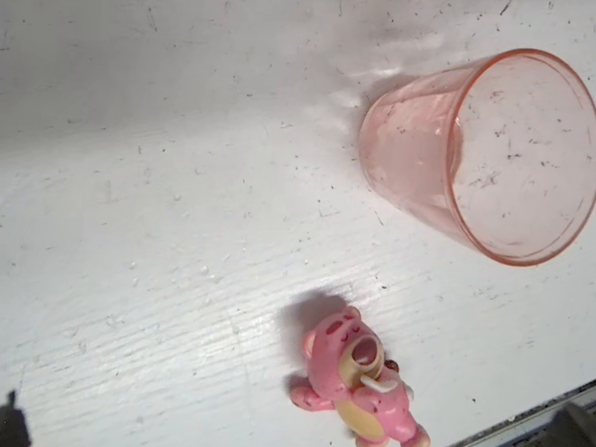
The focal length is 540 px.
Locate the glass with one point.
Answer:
[483,154]

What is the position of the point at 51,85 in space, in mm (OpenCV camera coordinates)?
(-96, -51, 202)

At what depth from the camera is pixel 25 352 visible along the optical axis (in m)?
0.216

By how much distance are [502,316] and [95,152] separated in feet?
0.734

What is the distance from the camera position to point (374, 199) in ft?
0.867

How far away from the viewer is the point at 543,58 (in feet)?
0.633

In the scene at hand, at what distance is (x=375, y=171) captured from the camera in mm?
240

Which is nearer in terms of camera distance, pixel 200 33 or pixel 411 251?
pixel 200 33

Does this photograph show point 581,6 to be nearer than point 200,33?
No

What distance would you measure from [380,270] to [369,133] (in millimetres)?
65

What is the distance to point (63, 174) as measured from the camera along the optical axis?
20.9 centimetres

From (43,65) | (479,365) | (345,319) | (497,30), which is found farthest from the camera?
(479,365)

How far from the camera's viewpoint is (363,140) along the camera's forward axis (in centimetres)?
24.8

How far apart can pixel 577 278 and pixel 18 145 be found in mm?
298

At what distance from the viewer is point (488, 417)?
312 mm

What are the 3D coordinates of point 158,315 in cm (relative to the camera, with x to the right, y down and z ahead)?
(-5.8, 3.4, 23.4)

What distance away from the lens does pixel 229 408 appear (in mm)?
253

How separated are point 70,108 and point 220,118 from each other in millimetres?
61
